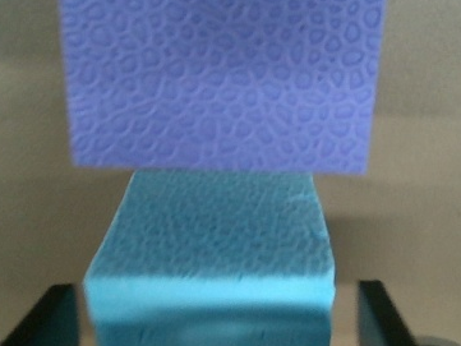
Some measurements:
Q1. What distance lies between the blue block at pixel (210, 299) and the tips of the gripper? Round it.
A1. 5 cm.

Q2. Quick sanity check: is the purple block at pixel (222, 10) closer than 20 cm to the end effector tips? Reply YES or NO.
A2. YES.

